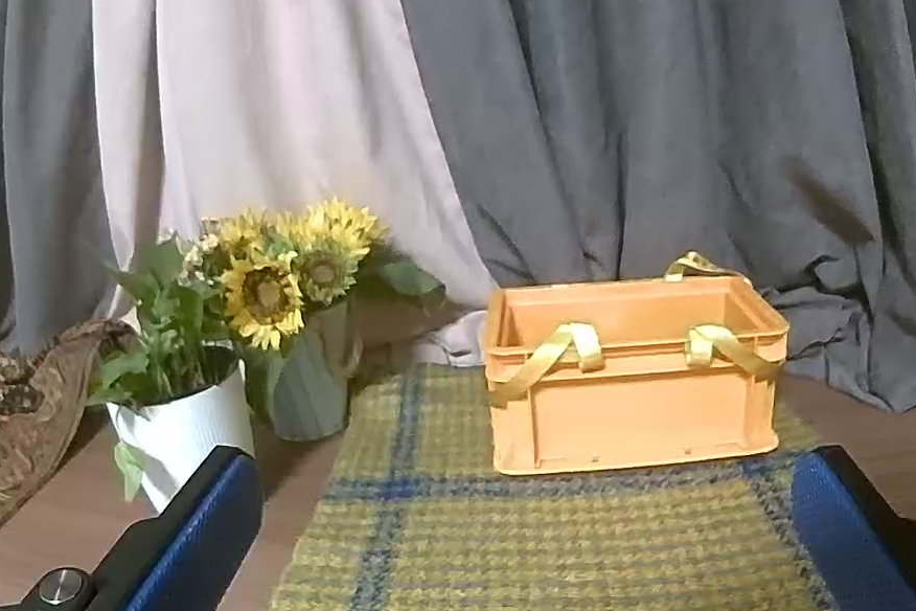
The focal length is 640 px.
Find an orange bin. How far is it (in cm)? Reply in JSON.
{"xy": [653, 369], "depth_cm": 57.5}
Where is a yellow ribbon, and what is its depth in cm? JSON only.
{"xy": [577, 337], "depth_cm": 56.6}
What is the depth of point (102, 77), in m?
0.725
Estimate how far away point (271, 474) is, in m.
0.634
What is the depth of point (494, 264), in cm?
88.1
